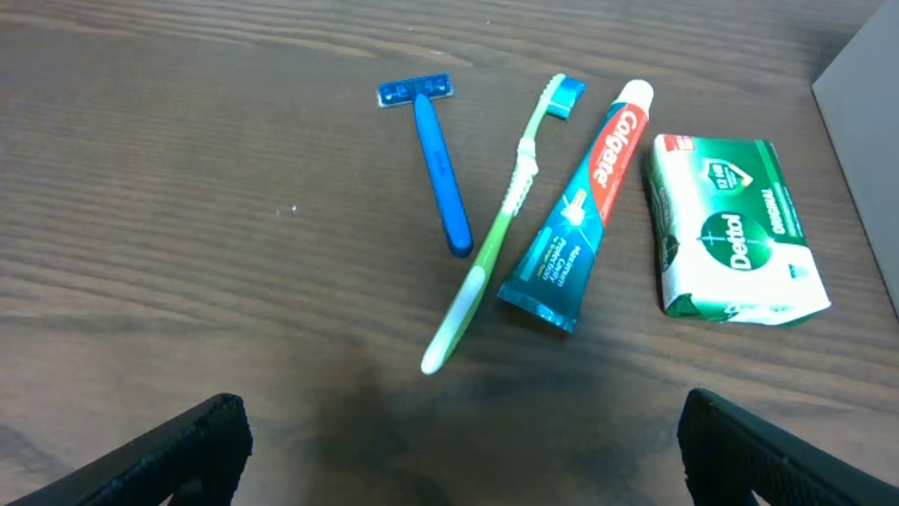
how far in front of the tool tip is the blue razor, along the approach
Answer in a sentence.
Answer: The blue razor is 7.8 inches ahead.
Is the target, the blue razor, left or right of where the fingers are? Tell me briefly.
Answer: Hmm, left.
